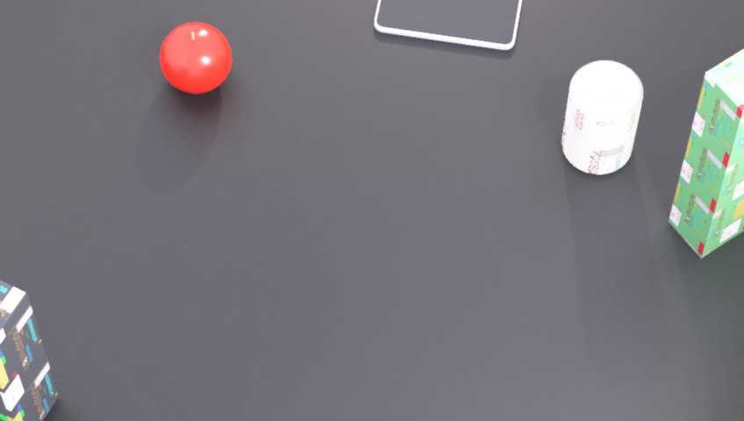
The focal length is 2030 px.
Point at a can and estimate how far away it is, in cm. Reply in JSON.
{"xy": [602, 117], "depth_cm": 203.7}
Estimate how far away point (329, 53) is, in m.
2.208
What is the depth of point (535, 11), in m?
2.237
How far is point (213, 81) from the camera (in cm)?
214.3
